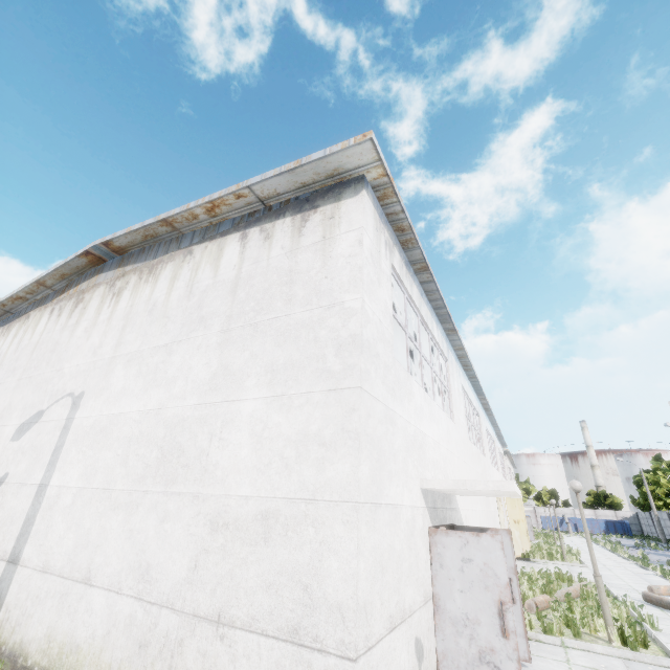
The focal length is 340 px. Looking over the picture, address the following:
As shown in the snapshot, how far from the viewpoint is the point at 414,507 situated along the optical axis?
542cm

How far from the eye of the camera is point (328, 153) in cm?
586

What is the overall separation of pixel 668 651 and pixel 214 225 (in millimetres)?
13745

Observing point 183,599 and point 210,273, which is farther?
point 210,273

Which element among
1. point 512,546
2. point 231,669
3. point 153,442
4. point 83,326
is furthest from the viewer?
point 83,326

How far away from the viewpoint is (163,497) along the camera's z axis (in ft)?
16.8

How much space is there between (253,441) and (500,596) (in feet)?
14.6

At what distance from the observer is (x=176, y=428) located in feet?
18.5

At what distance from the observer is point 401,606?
430cm

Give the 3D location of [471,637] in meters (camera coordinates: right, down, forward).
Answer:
(2.07, 4.57, 5.07)

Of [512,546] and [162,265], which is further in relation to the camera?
[162,265]

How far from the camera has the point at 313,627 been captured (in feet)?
11.2

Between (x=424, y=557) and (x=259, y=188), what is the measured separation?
7369mm

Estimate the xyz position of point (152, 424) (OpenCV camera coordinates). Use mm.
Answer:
(-3257, 1596, 5973)

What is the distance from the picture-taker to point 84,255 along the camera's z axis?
9.98 meters

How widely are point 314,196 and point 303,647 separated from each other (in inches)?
262

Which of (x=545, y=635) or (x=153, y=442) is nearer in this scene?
(x=153, y=442)

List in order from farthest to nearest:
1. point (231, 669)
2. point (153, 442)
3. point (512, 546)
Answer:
point (512, 546), point (153, 442), point (231, 669)

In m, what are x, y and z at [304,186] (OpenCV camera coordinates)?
(-0.61, -2.91, 6.59)

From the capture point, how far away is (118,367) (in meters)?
7.31

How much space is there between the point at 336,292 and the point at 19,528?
7753 mm

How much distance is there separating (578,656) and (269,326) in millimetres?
9251

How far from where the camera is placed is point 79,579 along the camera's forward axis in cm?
523
